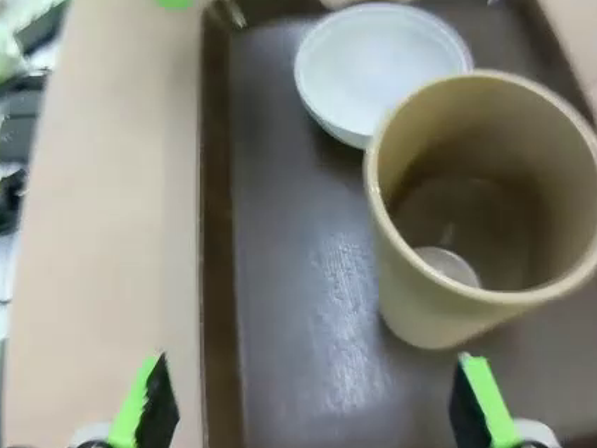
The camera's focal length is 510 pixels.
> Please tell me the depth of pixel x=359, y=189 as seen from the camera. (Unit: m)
approximately 0.340 m
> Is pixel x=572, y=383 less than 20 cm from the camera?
no
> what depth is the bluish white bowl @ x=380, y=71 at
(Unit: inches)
approximately 13.9 in
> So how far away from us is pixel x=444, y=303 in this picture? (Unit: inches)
approximately 6.5 in
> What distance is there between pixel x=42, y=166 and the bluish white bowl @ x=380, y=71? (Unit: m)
approximately 0.279 m
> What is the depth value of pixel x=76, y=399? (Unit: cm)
approximately 30.8 cm
